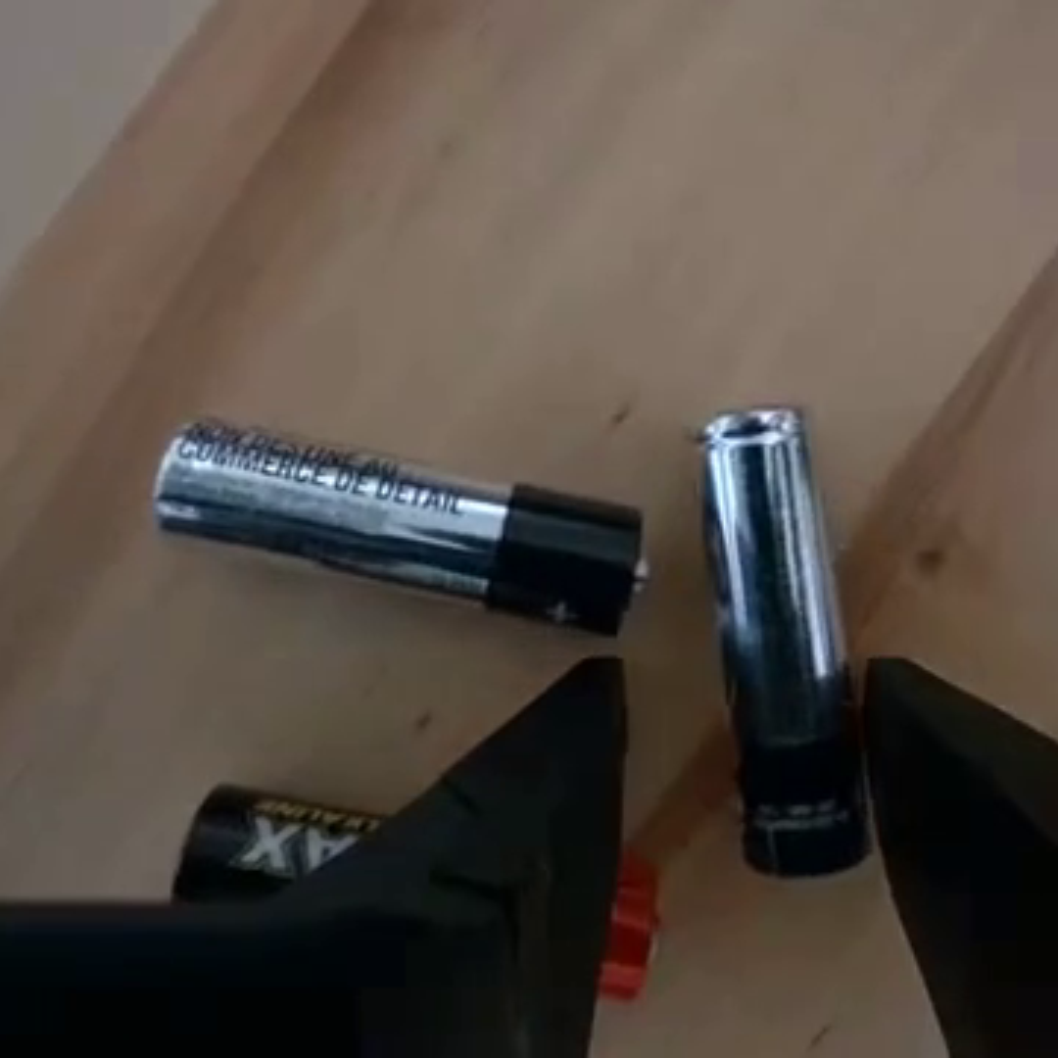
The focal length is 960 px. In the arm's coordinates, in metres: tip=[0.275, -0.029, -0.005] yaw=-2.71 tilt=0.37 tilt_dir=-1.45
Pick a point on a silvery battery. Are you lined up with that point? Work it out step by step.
Silvery battery: at (774, 636)
Going straight down, the gripper lands at: (734, 703)
Offset right in the picture: about 0.001 m
Offset up in the picture: about 0.009 m
Picture right, in the arm's axes = (cos(yaw), sin(yaw)) = (cos(-2.71), sin(-2.71)) = (-0.908, -0.418)
Picture up, in the arm's axes = (-sin(yaw), cos(yaw)) = (0.418, -0.908)
Move = offset right * picture right + offset up * picture up = 0.001 * (-0.908, -0.418) + 0.009 * (0.418, -0.908) = (0.003, -0.009) m
Goal = tip + move = (0.275, -0.029) + (0.003, -0.009) = (0.278, -0.038) m
Distance to move = sqrt(0.003^2 + (-0.009)^2) = 0.009 m
Lined up (within 0.02 m)? 0.009 < 0.02, so yes
